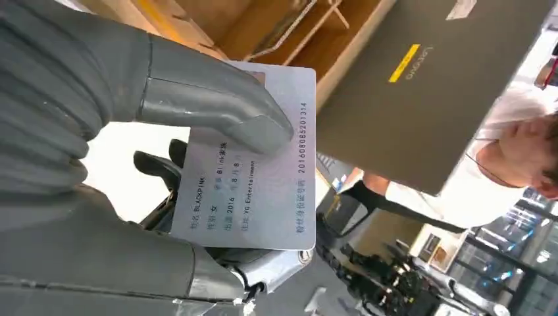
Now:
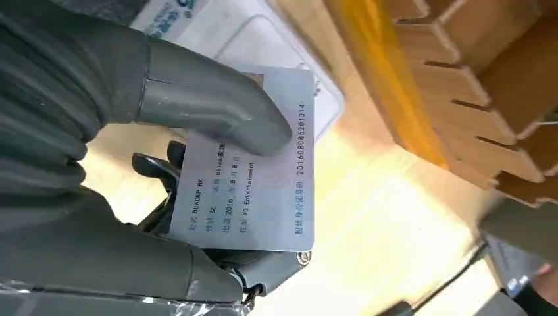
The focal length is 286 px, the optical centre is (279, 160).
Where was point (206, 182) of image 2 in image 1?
moved
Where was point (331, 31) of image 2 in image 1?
out of view
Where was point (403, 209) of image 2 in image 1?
hidden
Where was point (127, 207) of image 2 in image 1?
out of view
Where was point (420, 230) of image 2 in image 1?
hidden
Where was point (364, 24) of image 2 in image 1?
out of view
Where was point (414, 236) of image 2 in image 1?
hidden
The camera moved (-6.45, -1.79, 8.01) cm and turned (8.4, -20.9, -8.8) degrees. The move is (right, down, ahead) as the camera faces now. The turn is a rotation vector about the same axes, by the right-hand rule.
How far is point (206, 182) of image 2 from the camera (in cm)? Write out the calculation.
Same point in image 1: it moved, so can't triangulate
Depth ≈ 11.9 cm
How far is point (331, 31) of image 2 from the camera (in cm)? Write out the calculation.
Same point in image 1: out of view, so can't triangulate
Depth ≈ 20.6 cm
